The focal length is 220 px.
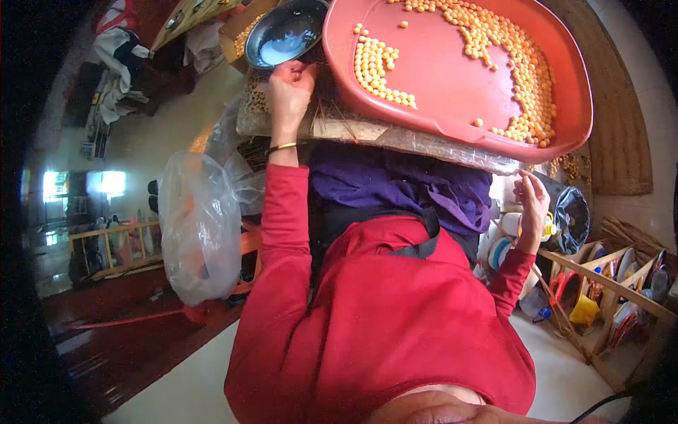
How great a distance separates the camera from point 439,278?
0.252 m

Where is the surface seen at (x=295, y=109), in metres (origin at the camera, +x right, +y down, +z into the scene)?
(-0.091, -0.143, 0.268)

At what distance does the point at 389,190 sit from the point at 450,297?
0.863ft

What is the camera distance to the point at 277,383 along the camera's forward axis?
130mm

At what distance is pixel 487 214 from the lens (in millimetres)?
409

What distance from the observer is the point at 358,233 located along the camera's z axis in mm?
368

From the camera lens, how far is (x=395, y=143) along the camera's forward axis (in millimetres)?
353

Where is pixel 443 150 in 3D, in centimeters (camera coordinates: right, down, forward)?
(14.3, -10.5, 34.2)

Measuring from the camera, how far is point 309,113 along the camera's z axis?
36.8cm

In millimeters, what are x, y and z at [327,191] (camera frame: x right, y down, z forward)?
(-70, -44, 461)

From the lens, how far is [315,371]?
0.467 feet

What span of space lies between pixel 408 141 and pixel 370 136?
0.065 metres

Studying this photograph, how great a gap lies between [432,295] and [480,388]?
0.125m

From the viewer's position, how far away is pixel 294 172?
30.8cm

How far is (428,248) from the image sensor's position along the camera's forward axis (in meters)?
0.313

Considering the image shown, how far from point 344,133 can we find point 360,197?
13.9 cm
